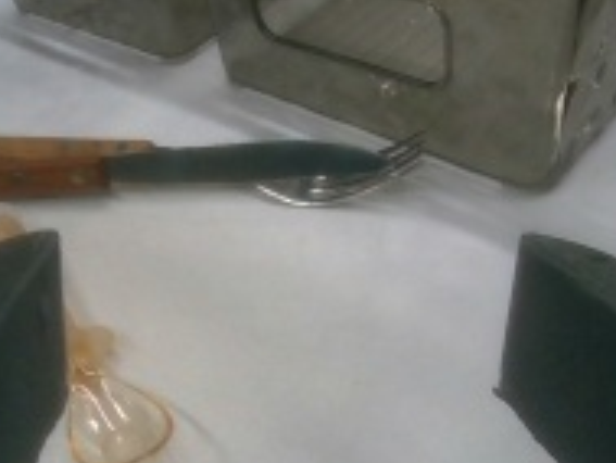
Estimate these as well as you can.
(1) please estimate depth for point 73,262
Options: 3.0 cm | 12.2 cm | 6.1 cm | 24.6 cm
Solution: 24.6 cm
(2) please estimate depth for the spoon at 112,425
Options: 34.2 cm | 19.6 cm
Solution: 19.6 cm
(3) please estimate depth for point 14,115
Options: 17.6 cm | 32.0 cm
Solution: 32.0 cm
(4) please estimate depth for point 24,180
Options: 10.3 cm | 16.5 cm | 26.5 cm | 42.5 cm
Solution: 26.5 cm
